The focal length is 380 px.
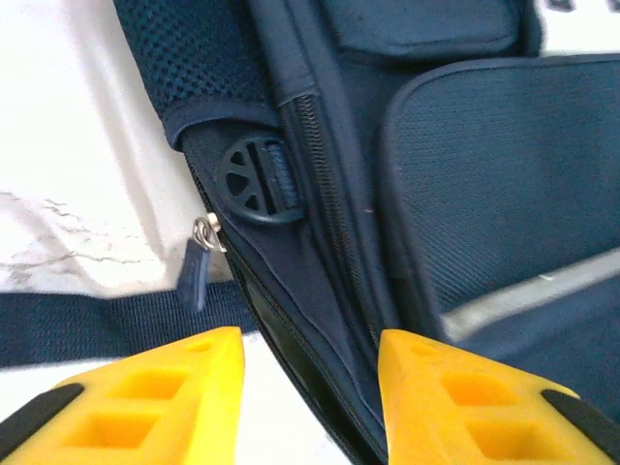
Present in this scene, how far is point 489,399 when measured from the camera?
2.70 inches

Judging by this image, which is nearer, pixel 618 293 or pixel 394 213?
pixel 394 213

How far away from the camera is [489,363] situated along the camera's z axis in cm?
7.2

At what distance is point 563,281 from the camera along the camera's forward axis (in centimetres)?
16.3

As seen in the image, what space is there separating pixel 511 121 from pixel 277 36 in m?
0.111

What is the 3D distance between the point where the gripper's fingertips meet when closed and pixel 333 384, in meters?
0.038

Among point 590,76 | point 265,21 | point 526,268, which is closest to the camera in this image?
point 265,21

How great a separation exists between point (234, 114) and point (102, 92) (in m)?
0.064

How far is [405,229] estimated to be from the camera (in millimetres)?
134

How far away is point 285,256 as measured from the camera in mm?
130

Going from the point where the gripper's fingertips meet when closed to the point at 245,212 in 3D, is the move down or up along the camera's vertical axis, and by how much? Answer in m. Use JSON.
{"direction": "up", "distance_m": 0.036}

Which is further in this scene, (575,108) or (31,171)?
(575,108)

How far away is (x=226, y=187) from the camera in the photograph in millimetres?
123

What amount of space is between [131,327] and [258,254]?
0.190 feet

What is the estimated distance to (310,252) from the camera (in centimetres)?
13.5

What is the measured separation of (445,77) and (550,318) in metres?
0.109

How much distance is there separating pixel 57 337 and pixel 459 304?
140 millimetres

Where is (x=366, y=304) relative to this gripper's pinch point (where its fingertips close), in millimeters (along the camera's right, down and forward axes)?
(19, -4, 35)

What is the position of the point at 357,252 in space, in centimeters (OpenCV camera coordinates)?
(1.7, 0.7, 13.1)

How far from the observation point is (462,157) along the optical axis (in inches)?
5.88

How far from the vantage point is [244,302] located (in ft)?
0.514

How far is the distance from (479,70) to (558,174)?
6.0 cm

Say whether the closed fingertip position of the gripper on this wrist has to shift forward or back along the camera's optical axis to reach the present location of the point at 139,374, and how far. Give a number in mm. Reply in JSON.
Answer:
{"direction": "back", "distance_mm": 25}

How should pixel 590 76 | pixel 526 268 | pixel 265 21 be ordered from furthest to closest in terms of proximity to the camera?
pixel 590 76 → pixel 526 268 → pixel 265 21

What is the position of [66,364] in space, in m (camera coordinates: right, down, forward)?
(-0.085, 0.047, 0.132)

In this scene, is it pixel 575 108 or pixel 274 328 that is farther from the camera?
pixel 575 108

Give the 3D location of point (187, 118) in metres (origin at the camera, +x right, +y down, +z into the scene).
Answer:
(-0.040, -0.037, 0.123)
